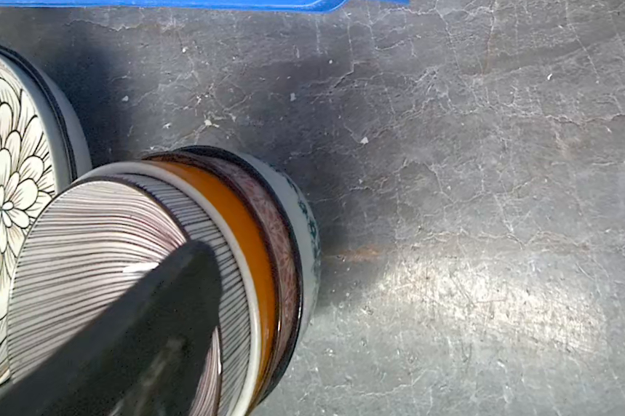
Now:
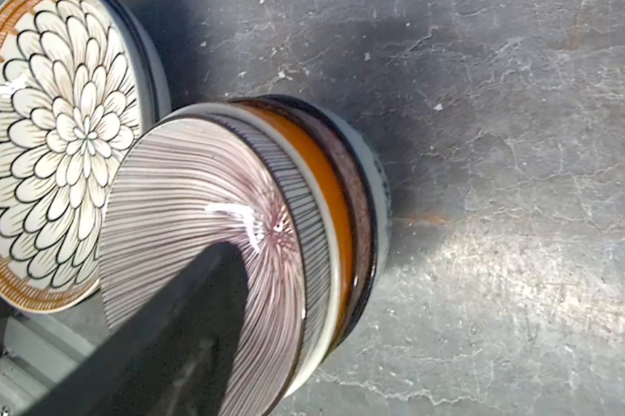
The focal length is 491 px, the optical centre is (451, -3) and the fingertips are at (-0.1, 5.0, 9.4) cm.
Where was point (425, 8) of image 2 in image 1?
[346, 44]
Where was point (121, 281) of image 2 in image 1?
[33, 358]
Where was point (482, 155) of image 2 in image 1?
[408, 183]
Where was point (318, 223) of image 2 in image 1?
[234, 272]
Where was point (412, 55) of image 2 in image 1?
[336, 92]
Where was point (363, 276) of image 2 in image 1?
[288, 319]
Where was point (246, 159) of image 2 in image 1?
[161, 215]
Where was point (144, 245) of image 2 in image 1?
[57, 318]
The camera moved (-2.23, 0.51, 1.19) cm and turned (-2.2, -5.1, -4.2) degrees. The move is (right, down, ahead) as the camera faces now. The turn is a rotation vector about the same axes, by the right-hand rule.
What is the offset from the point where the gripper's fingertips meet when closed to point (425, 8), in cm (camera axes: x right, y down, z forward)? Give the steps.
Match in image 1: (346, 44)
Lens distortion: small
Without the rotation = (346, 44) rotated by (2.2, 5.1, 4.2) degrees = (389, 18)
Parallax in x = 389 - 425 = -36 px
Pixels from centre = 389 - 451 = -62 px
Depth = (focal length * move right - pixels from centre * move ahead) / parallax = (491 * (-2.23) - (-62) * 1.19) / (-36) = (-1094.93 - (-73.78)) / (-36) = -1021.15 / (-36) = 28.4 cm
Right of the camera = (x - centre x) * depth / focal length = (425 - 451) * 28.4 / 491 = -1.5 cm
Down from the camera = (y - centre y) * depth / focal length = (8 - (-3)) * 28.4 / 491 = 0.6 cm
From the fingertips = (right, down, depth) - fingertips = (-1.5, 0.6, 28.4) - (-0.1, 5.0, 9.4) = (-1.4, -4.4, 19.0) cm
Would the fingertips close on that exact spot? no
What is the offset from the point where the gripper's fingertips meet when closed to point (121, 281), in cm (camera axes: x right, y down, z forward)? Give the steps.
Match in image 1: (33, 358)
Lens distortion: small
Without the rotation = (33, 358) rotated by (2.2, 5.1, 4.2) degrees = (90, 280)
Parallax in x = 90 - 121 = -31 px
Pixels from centre = 90 - 451 = -361 px
Depth = (focal length * move right - pixels from centre * move ahead) / parallax = (491 * (-2.23) - (-361) * 1.19) / (-31) = (-1094.93 - (-429.59)) / (-31) = -665.34 / (-31) = 21.5 cm
Right of the camera: about -14.4 cm
Down from the camera: about 11.7 cm
From the fingertips = (right, down, depth) - fingertips = (-14.4, 11.7, 21.5) - (-0.1, 5.0, 9.4) = (-14.3, 6.7, 12.1) cm
Would the fingertips close on that exact spot? no
